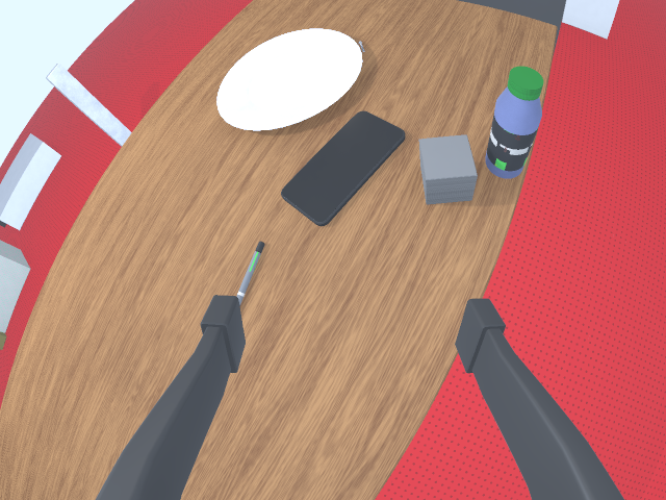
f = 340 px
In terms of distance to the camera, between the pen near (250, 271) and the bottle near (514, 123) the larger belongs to the pen.
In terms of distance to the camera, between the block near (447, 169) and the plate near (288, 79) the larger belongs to the plate.
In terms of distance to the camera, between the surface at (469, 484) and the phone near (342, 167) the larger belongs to the surface at (469, 484).
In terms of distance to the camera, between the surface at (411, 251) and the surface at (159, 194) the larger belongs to the surface at (159, 194).
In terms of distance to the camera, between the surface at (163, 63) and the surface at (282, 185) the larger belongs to the surface at (163, 63).
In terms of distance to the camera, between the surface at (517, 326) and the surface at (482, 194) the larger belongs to the surface at (517, 326).
